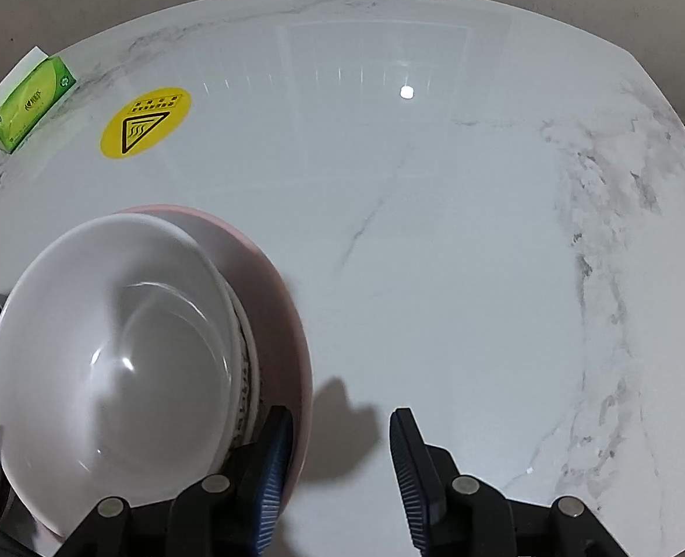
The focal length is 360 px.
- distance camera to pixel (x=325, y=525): 0.153 metres
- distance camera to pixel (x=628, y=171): 0.254 metres
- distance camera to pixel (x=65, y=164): 0.267 metres
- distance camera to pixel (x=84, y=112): 0.301 metres
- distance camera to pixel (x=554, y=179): 0.242 metres
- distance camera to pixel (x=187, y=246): 0.117 metres
